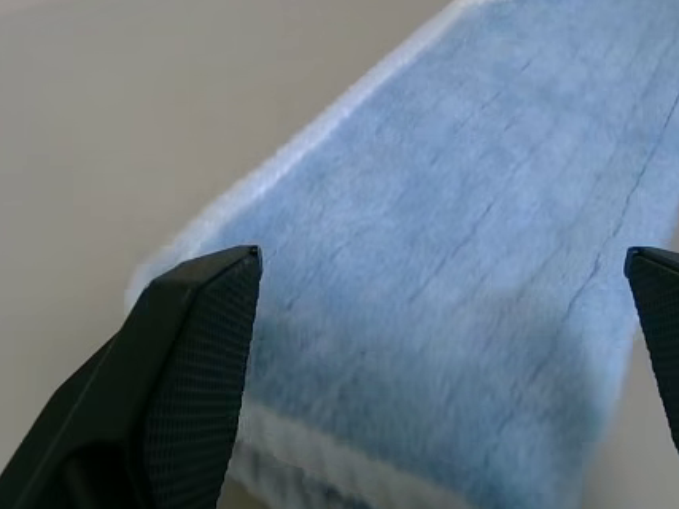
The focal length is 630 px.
How much farther into the scene does the spot at pixel x=438, y=128 lie than the spot at pixel x=366, y=377? Round it.
Approximately 5 centimetres.

What is the true 3D distance from the spot at pixel x=665, y=77 to the spot at pixel x=441, y=271? Round it.
Approximately 12 centimetres.

Estimate depth: the spot at pixel x=88, y=380. Round it.
The camera is 7 centimetres from the spot at pixel x=88, y=380.

More than 7 centimetres between the camera and the spot at pixel x=398, y=371? (Y/N)
Y

Does the spot at pixel x=441, y=271 fall at a range of less than 6 centimetres from the camera? (Y/N)
N

Which is more close to camera, the spot at pixel x=158, y=360 or the spot at pixel x=665, y=77?
I'd say the spot at pixel x=158, y=360.

Checking: how far is the spot at pixel x=366, y=377 from the spot at pixel x=88, y=380? Round it.
It comes to 6 centimetres.

Using depth, how far is the spot at pixel x=158, y=360 from the spot at pixel x=398, y=371? Round it.
About 6 centimetres apart.

